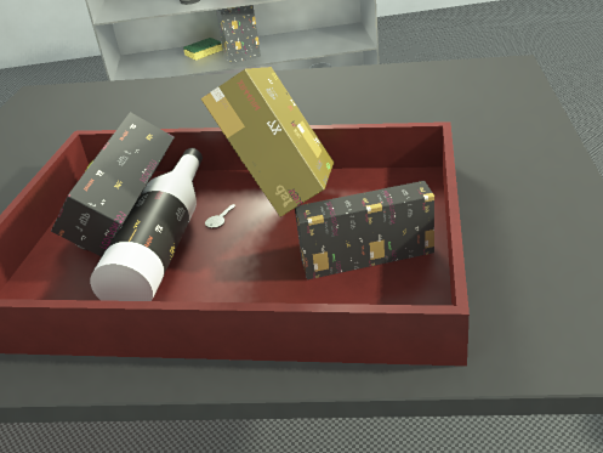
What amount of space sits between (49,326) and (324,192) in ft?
1.38

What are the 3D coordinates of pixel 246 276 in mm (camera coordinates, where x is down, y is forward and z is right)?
(63, 840, -69)

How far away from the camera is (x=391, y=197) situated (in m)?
0.79

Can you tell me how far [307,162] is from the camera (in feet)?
2.54

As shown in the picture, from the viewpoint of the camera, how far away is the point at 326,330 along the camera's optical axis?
2.254ft

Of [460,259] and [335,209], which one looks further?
[335,209]

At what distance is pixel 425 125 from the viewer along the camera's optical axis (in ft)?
3.14

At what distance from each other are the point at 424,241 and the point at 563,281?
6.76 inches

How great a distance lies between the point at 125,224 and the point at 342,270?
28.1cm

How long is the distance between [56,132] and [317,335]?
0.78 m

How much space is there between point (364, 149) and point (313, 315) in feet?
1.28

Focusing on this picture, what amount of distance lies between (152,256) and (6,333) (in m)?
0.18

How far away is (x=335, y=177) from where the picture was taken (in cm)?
100.2

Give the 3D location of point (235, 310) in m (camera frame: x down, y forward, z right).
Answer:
(0.086, 0.688, -0.067)

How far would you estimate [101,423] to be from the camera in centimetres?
166.2

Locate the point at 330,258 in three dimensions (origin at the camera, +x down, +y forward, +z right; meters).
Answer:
(0.038, 0.807, 0.036)

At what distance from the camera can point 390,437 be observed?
5.019ft

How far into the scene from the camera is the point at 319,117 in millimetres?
1176

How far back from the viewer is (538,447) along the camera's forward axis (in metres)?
1.46
